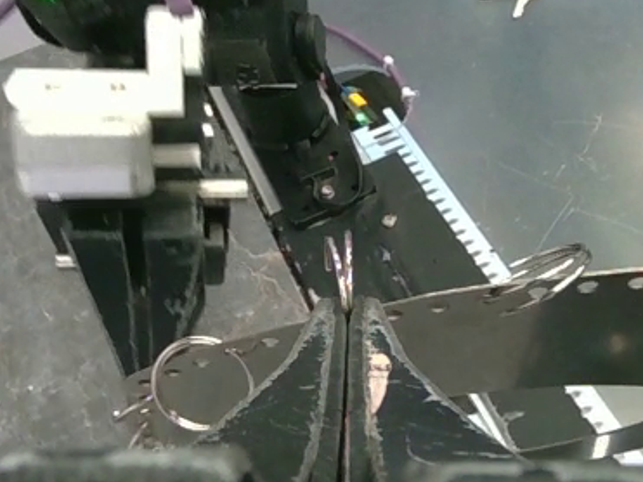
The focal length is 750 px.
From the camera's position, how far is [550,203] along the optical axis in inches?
20.93

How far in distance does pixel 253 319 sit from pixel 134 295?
221 millimetres

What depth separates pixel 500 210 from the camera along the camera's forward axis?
536mm

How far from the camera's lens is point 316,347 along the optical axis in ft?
0.389

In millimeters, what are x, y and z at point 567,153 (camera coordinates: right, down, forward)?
(186, -66, 556)

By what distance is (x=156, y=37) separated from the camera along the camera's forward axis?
0.237 metres

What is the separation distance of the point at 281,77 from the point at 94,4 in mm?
237

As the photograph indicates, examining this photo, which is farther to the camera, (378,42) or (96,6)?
(378,42)

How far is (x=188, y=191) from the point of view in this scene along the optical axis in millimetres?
278

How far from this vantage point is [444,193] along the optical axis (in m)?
0.556

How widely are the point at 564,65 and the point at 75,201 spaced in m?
0.467

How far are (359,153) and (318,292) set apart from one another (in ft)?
0.426

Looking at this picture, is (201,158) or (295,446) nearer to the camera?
(295,446)

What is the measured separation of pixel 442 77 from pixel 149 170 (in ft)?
1.444

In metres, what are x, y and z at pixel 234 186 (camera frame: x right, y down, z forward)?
(-0.034, -0.022, 0.296)

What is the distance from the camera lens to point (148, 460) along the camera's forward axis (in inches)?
1.37

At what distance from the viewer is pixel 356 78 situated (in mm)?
647

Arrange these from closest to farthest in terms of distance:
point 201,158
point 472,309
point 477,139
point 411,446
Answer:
point 411,446 → point 472,309 → point 201,158 → point 477,139

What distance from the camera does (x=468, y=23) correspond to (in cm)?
66.8

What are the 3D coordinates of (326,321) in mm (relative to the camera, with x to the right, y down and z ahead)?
(1, 14, 134)

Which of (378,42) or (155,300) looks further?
(378,42)

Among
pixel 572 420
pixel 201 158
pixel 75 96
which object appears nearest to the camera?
pixel 75 96

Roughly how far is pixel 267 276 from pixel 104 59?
0.257 m
